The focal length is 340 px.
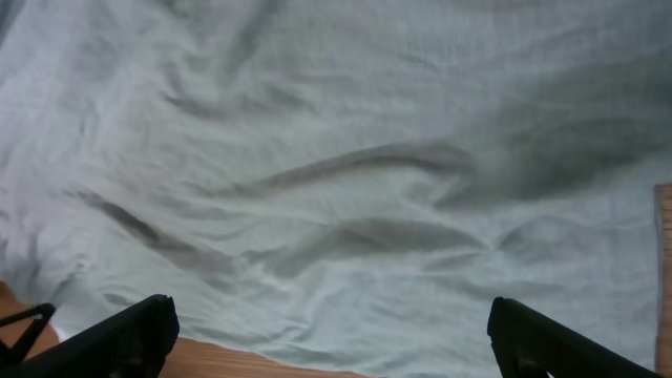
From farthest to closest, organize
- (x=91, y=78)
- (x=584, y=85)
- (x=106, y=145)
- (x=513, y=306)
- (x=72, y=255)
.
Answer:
(x=72, y=255) → (x=106, y=145) → (x=91, y=78) → (x=584, y=85) → (x=513, y=306)

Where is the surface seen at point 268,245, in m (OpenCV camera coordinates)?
(-0.048, 0.042, 0.252)

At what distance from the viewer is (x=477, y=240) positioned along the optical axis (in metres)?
0.19

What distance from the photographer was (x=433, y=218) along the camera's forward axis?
0.20 m

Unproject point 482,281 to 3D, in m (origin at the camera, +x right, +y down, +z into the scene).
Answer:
(0.088, 0.055, 0.199)

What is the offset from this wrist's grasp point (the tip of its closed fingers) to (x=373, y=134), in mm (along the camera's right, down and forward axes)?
(22, -64, 93)

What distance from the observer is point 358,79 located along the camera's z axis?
7.02 inches

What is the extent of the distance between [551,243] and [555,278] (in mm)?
23

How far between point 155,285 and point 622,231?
363 millimetres

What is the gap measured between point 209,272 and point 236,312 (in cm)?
4.4

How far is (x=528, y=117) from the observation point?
15.7cm

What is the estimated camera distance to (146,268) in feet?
1.07

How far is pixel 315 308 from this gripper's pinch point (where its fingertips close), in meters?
0.18

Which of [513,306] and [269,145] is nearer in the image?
[513,306]

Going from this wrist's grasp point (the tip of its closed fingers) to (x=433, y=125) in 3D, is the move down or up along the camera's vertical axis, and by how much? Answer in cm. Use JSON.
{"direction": "up", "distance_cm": 6.7}

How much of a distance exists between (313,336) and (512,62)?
236 millimetres

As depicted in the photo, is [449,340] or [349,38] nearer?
[349,38]

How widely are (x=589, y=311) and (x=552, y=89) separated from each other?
0.403 ft

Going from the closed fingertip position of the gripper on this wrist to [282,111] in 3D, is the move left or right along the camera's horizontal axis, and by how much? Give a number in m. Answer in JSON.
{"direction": "left", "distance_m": 0.029}

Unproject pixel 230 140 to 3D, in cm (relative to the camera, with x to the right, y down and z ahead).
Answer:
(-6.8, -3.2, 22.6)

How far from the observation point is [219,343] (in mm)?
331

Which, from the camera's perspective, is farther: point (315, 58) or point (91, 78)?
point (91, 78)

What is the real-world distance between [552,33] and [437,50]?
0.153 feet

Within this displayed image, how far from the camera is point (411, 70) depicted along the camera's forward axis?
0.17m

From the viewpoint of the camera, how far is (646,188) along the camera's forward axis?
0.15 m

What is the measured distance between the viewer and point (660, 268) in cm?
16.2

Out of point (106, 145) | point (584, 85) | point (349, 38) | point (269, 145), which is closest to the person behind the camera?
point (584, 85)
